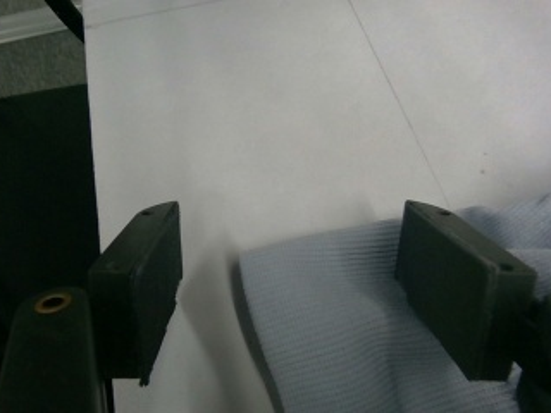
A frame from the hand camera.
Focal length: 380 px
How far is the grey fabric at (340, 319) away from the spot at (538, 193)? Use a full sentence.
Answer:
As the crow flies, the grey fabric at (340, 319) to the spot at (538, 193) is 85 mm.
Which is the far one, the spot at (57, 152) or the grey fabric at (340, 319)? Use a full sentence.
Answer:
In this photo, of the spot at (57, 152) and the grey fabric at (340, 319), the more distant one is the spot at (57, 152).
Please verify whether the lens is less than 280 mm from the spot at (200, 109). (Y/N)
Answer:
Y
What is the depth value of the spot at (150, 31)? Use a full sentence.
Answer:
Seen from the camera, the spot at (150, 31) lies at a depth of 147 mm.
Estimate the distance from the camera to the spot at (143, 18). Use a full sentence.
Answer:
From the lens, the spot at (143, 18) is about 149 mm away.
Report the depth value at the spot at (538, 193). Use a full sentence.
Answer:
The spot at (538, 193) sits 124 mm from the camera.
